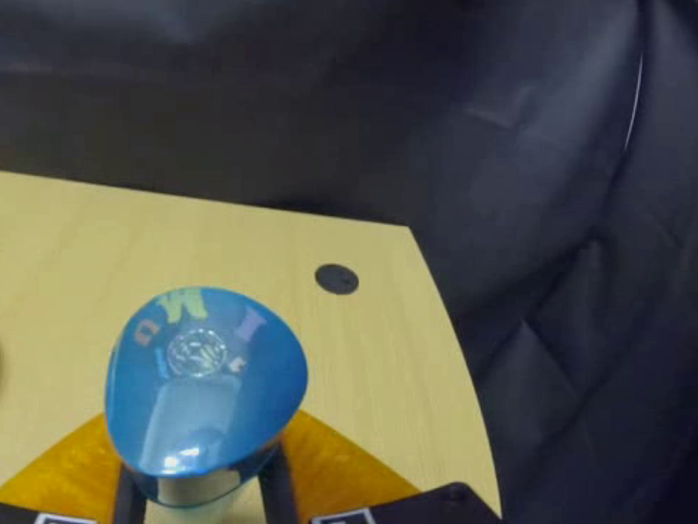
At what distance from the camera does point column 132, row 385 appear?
0.079 meters

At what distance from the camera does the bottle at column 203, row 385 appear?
0.080 meters

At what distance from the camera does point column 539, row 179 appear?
0.750 meters

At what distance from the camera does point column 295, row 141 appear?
0.633 meters

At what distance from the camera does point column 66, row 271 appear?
0.448 meters

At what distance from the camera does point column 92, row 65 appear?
0.505 meters

